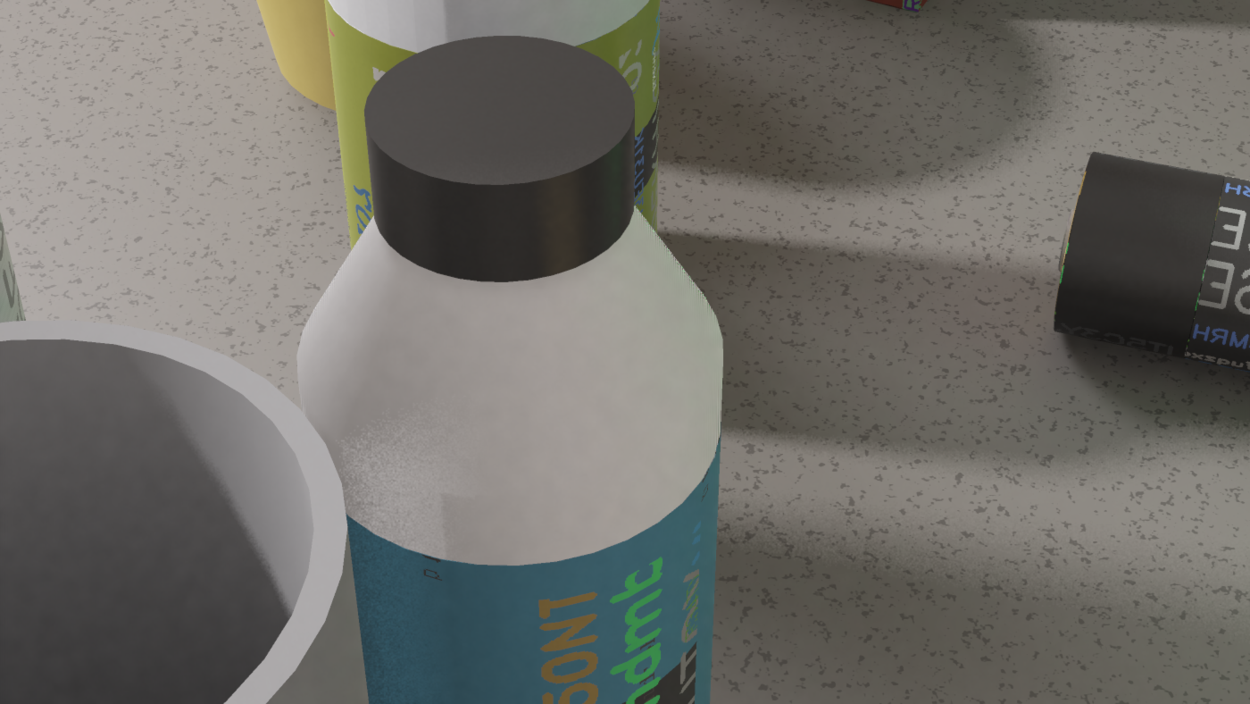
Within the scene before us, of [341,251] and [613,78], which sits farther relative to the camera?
[341,251]

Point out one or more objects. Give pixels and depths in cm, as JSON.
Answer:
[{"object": "battery", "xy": [1158, 262], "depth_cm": 35.1}]

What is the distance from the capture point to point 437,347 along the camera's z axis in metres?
0.229

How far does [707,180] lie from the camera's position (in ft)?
1.357

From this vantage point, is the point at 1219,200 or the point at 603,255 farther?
the point at 1219,200

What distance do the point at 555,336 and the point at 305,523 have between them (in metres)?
0.043

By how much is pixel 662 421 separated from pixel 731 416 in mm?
123

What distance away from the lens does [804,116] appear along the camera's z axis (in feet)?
1.415

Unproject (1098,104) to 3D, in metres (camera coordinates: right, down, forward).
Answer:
(0.100, -0.052, 0.435)

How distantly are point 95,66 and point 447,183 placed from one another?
0.252 metres

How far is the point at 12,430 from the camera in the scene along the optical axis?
21.2 cm

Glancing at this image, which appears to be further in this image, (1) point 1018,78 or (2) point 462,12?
(1) point 1018,78

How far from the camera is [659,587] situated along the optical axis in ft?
0.822

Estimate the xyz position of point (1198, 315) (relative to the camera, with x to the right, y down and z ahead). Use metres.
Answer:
(0.098, -0.006, 0.351)

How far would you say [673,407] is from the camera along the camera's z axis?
23.7 centimetres

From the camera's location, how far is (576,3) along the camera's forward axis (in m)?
0.314

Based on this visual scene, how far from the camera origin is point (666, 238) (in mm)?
399
